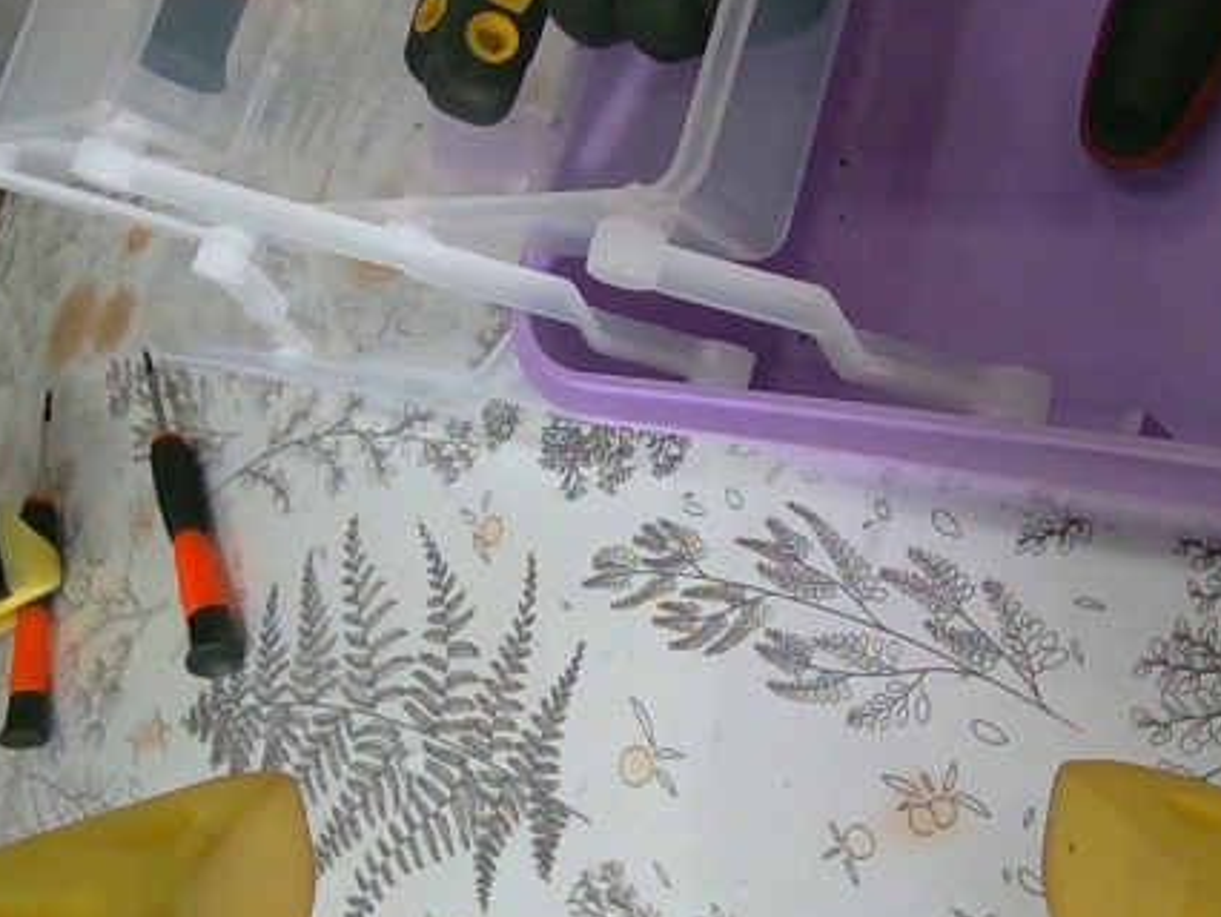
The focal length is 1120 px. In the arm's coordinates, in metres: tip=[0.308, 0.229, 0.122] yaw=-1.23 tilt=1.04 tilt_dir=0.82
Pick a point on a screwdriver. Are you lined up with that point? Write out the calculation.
Screwdriver: pixel (213, 654)
Going straight down, the gripper lands at: (1105, 860)
Error right in the picture ≈ -0.238 m
Error up in the picture ≈ 0.063 m
Picture right, in the arm's axes = (cos(yaw), sin(yaw)) = (cos(-1.23), sin(-1.23)) = (0.334, -0.942)
Picture up, in the arm's axes = (-sin(yaw), cos(yaw)) = (0.942, 0.334)
Move = error right × picture right + error up × picture up = -0.238 × (0.334, -0.942) + 0.063 × (0.942, 0.334) = (-0.020, 0.245) m
Target = tip + move = (0.308, 0.229) + (-0.020, 0.245) = (0.288, 0.474) m
Distance to move = √((-0.020)² + 0.245²) = 0.246 m
Lined up (within 0.02 m)? 0.246 ≥ 0.02, so no
